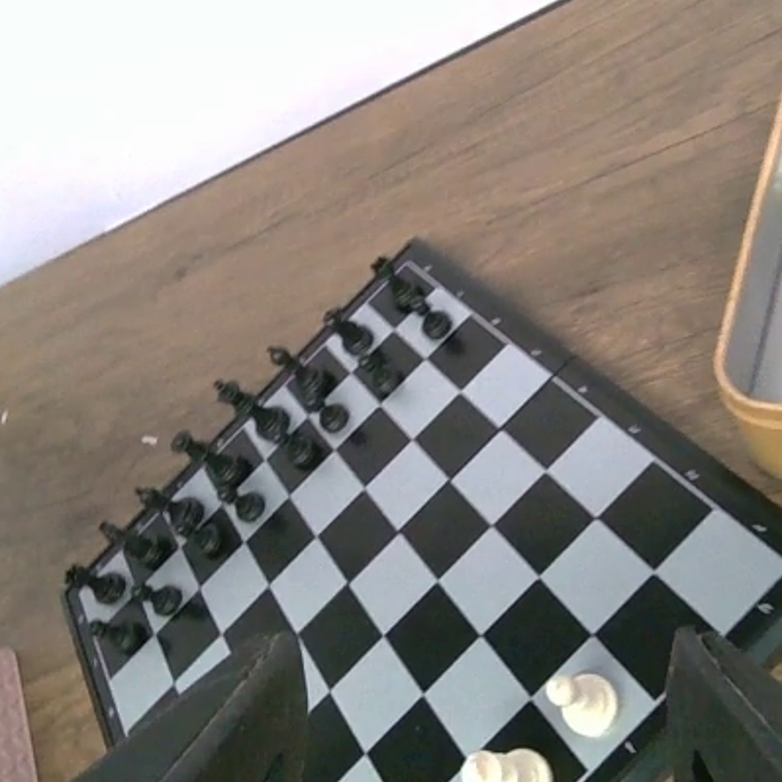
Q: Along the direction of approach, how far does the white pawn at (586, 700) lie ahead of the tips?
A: 116 mm
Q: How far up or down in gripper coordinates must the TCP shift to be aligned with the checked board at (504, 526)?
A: 104 mm down
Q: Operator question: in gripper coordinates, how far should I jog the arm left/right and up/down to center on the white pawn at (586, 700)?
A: 35 mm to the right; 122 mm down
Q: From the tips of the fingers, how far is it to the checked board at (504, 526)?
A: 217 mm
